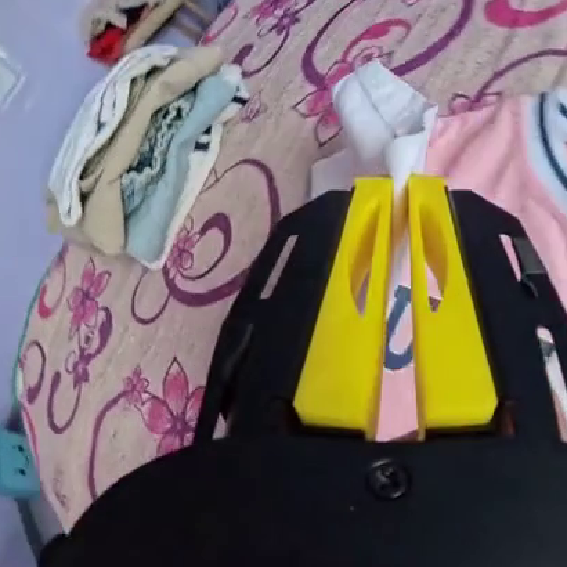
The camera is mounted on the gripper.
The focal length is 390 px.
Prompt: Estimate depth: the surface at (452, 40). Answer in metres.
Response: ~0.308 m

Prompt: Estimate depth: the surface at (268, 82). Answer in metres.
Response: ~0.495 m

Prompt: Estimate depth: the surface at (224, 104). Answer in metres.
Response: ~0.477 m

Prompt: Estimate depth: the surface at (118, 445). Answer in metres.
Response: ~0.451 m

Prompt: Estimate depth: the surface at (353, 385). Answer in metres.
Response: ~0.069 m

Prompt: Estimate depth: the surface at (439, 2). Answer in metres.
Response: ~0.340 m

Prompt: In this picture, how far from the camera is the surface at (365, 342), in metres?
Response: ~0.075 m

